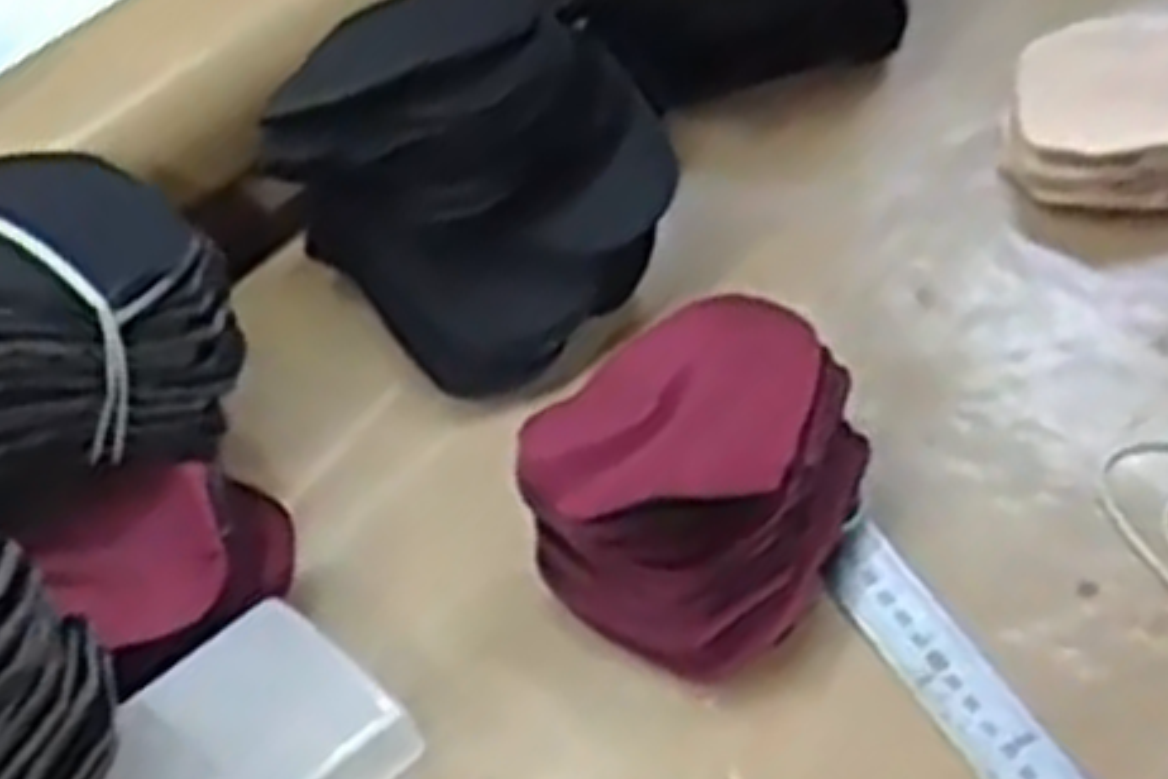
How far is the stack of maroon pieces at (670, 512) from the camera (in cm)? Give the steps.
Edges: (563, 605), (848, 374)
Real size ≈ 11.9 cm
Size in the image = √((848 - 563)² + (605 - 374)²) = 367 px
Focal length ≈ 1820 px
Distance from the camera = focal length × real size / size in the image = 1820 × 11.9 / 367 = 59.0 cm
